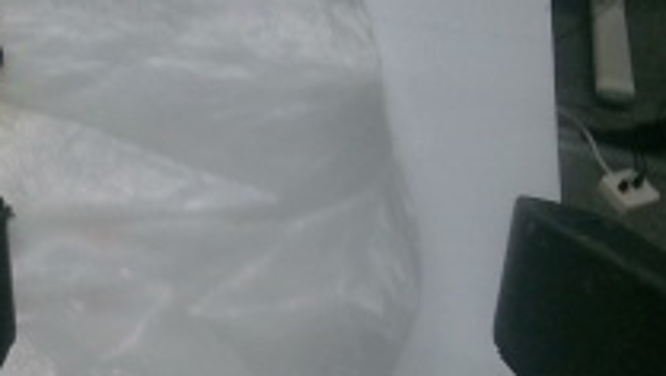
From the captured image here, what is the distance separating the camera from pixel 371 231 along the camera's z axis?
19.9 cm

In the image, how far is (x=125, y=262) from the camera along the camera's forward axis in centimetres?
18.1

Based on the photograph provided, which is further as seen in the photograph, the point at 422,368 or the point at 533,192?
the point at 533,192

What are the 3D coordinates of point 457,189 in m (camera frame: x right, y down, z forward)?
(0.036, 0.001, 0.221)

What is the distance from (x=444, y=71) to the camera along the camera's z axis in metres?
0.27

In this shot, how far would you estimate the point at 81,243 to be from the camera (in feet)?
0.60

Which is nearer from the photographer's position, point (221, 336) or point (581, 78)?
point (221, 336)

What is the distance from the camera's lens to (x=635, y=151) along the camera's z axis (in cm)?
133.6

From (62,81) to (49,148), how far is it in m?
0.04

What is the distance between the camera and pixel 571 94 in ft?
4.69

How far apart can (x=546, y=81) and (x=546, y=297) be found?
186mm

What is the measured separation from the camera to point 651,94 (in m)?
1.44

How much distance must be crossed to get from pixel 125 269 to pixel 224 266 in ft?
0.09

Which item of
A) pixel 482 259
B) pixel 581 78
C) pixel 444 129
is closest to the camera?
pixel 482 259

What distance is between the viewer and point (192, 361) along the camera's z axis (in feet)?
0.53

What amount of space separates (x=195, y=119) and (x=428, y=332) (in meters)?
0.10

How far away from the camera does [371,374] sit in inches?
6.50

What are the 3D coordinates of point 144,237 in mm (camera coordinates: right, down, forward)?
(-53, 14, 189)

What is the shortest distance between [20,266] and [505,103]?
170mm

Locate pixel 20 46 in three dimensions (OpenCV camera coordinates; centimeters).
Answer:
(-12.0, -5.5, 25.2)

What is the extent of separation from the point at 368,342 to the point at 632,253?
0.306ft

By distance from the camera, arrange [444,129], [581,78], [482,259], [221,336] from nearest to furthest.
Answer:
[221,336] → [482,259] → [444,129] → [581,78]
